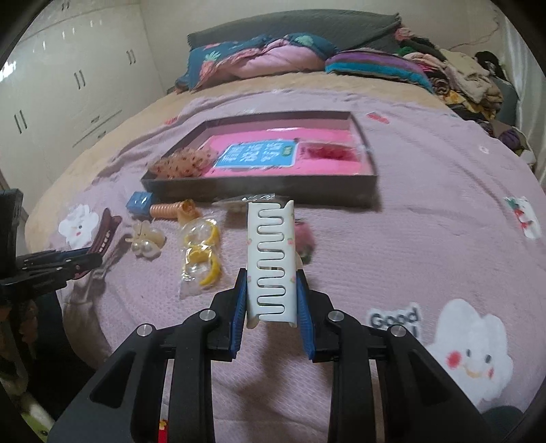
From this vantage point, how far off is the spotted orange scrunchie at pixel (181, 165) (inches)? ~10.6 inches
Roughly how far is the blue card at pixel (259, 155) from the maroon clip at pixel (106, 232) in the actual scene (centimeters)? ~24.6 centimeters
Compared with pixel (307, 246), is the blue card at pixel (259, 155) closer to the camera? no
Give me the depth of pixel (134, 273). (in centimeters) ~19.4 centimeters
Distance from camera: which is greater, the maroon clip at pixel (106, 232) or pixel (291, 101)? pixel (291, 101)
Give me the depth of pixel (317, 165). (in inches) ~10.7 inches
